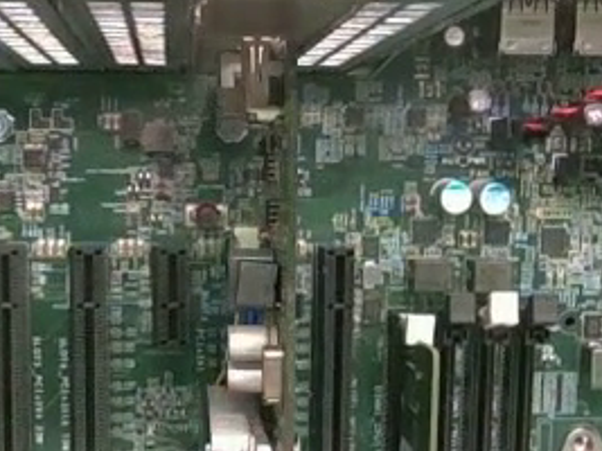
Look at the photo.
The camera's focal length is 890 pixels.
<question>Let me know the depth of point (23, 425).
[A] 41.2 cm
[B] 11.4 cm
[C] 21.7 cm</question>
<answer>[C] 21.7 cm</answer>
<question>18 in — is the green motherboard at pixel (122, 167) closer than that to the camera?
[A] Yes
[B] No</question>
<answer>[A] Yes</answer>
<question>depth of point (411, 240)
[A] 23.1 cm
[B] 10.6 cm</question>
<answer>[A] 23.1 cm</answer>
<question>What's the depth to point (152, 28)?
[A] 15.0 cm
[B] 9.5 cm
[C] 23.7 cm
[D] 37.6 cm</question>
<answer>[A] 15.0 cm</answer>
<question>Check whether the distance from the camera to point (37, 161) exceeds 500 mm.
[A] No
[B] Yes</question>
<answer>[A] No</answer>
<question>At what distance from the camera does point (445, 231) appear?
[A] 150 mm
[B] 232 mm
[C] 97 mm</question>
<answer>[B] 232 mm</answer>
